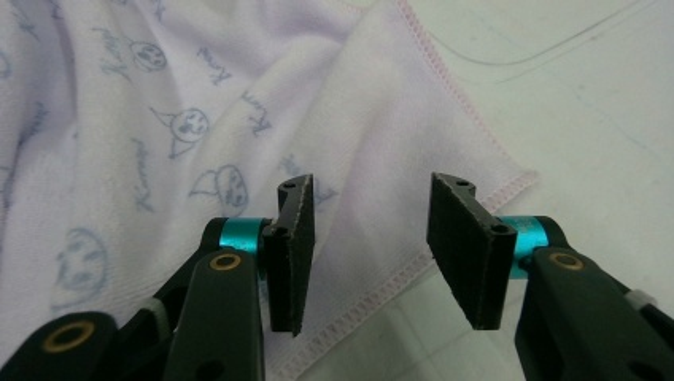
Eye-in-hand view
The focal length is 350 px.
Locate a pink stitched hem with one point. (468, 111)
From this vantage point, how far off is pixel (105, 270)? [millimetres] Use a full sentence. The depth of pixel (105, 270) is 106 mm.
